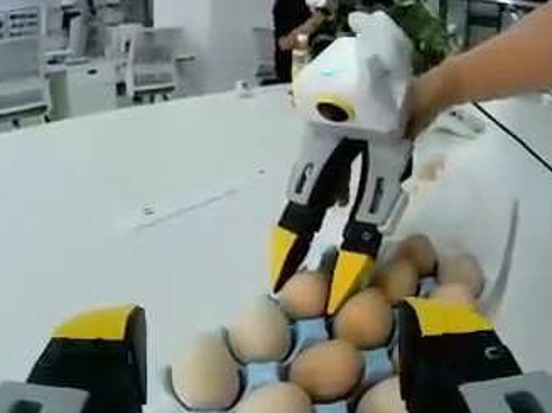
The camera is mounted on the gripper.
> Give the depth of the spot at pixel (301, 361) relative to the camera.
202 millimetres
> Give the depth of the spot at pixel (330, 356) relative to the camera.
197 millimetres
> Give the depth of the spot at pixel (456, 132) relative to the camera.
758 millimetres
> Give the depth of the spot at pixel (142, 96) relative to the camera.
2540 millimetres
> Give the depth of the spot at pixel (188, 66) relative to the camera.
2823 millimetres
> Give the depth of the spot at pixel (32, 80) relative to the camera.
1908 millimetres
